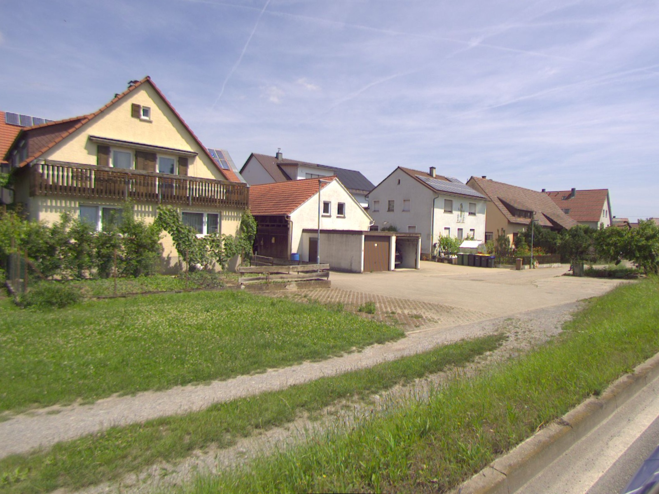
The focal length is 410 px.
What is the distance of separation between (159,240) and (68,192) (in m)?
4.06

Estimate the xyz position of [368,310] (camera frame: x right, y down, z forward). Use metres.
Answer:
(1.07, 1.63, 10.95)

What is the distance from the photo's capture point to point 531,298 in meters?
14.4

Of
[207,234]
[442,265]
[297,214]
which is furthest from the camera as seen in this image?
[442,265]

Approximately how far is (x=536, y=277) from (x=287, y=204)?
17270mm

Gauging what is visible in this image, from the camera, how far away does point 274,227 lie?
3016 cm

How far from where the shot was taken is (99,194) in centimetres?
1741

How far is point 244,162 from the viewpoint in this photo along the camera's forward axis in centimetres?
4668

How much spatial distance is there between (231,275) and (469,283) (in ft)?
37.4

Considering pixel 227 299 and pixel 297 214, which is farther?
pixel 297 214

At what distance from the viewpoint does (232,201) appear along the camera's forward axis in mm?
21275

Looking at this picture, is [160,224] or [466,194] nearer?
[160,224]

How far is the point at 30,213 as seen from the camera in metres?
18.2

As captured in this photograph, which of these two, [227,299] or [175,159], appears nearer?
[227,299]

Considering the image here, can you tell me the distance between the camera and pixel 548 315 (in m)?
11.0

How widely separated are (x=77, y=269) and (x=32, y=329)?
879 cm

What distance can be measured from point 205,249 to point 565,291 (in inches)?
638

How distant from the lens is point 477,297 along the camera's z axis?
14242 mm

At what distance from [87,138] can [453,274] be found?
69.1 ft

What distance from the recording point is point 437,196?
3994cm

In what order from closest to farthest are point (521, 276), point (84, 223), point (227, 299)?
point (227, 299)
point (84, 223)
point (521, 276)

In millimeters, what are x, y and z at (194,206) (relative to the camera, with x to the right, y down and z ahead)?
(-6603, -1895, 20232)

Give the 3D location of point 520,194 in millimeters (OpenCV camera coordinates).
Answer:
(28064, -7336, 59012)
